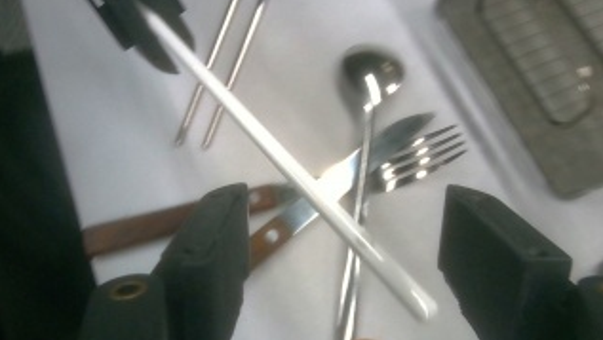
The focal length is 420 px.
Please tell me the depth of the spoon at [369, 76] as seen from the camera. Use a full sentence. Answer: In this image, the depth of the spoon at [369, 76] is roughly 24.9 centimeters.
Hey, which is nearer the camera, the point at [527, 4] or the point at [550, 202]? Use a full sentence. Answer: Looking at the point at [527, 4] and the point at [550, 202], the camera sits closer to the point at [527, 4].
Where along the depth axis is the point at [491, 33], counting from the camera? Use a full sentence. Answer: Looking through the camera, the point at [491, 33] is about 22.8 centimeters away.
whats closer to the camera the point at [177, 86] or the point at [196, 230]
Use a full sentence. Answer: Of the point at [177, 86] and the point at [196, 230], the lower depth value goes to the point at [196, 230].
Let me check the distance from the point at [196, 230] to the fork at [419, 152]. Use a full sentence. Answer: The vector from the point at [196, 230] to the fork at [419, 152] has a length of 17.9 centimeters.
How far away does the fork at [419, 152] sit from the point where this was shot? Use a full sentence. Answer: From the viewpoint of this photo, the fork at [419, 152] is 23.4 centimeters away.
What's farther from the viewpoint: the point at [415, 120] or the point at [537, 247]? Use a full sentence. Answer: Of the two, the point at [415, 120] and the point at [537, 247], the farther is the point at [415, 120].
